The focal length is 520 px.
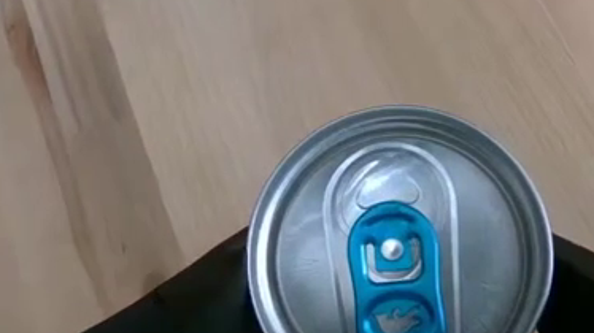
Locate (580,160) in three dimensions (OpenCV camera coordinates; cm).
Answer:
(12.2, -0.2, 20.8)

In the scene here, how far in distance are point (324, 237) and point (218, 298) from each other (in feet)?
0.075

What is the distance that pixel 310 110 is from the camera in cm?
23.9

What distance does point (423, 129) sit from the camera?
9.0 centimetres

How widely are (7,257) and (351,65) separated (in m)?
0.219

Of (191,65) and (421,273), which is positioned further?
(191,65)

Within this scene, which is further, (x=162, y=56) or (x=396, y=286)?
(x=162, y=56)

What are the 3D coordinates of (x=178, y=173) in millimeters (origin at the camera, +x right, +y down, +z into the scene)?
(-53, 3, 245)

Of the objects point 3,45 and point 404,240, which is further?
point 3,45

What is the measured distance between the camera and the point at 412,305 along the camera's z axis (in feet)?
0.278

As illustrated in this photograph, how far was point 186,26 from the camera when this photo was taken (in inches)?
10.21

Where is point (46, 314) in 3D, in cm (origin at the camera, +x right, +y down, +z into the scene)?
(-13.3, 8.0, 29.4)

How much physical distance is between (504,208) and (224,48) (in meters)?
0.192

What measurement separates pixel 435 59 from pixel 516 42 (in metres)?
0.038

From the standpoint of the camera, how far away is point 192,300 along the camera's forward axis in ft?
0.238

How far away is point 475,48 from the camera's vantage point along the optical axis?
0.228 meters

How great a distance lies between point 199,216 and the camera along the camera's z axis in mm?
240

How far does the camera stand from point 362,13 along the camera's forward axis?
0.795 ft

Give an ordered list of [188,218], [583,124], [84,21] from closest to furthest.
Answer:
[583,124] → [188,218] → [84,21]

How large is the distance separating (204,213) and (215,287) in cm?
16.6

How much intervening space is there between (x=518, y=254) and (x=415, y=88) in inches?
6.12

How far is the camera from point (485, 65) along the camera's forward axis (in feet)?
0.739

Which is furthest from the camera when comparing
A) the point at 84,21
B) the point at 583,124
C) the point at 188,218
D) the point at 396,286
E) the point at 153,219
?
the point at 84,21
